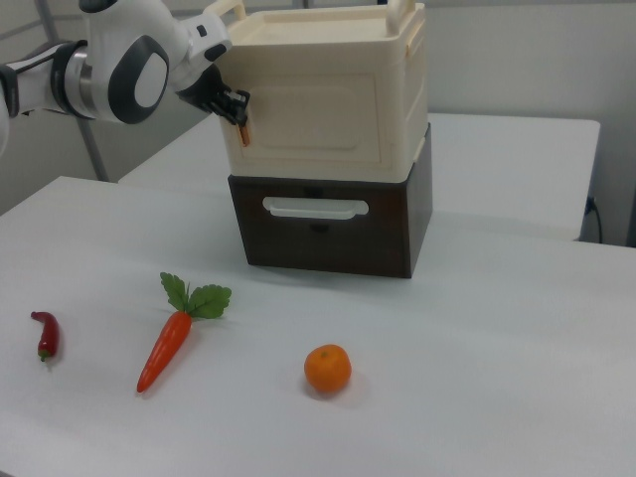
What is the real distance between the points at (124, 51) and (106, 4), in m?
0.057
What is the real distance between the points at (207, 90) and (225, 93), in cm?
4.1
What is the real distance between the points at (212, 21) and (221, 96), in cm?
12.1
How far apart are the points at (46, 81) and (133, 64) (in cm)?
12.8
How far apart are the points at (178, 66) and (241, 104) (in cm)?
13.9
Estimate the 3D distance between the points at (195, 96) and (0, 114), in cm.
35.5
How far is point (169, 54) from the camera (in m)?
0.824
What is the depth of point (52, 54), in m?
0.796
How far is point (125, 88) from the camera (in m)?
0.756
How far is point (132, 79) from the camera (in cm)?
75.7
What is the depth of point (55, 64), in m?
0.787
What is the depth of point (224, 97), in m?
0.955
